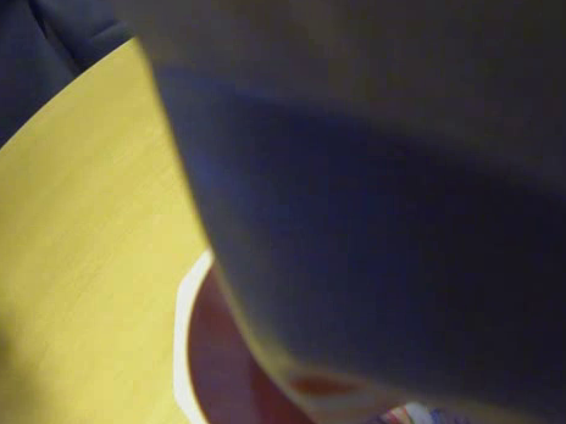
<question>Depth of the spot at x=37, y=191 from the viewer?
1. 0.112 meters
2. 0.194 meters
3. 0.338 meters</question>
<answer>3. 0.338 meters</answer>
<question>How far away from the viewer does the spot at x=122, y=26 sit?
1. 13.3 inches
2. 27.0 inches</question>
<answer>2. 27.0 inches</answer>
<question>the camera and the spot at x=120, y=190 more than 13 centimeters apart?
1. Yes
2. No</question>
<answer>1. Yes</answer>
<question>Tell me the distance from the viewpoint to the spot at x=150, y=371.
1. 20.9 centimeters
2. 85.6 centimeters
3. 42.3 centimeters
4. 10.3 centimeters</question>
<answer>1. 20.9 centimeters</answer>
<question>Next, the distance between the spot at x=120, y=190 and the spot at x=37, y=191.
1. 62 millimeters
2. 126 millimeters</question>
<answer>2. 126 millimeters</answer>
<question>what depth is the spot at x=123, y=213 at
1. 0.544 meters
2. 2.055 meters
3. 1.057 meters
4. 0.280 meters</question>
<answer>4. 0.280 meters</answer>
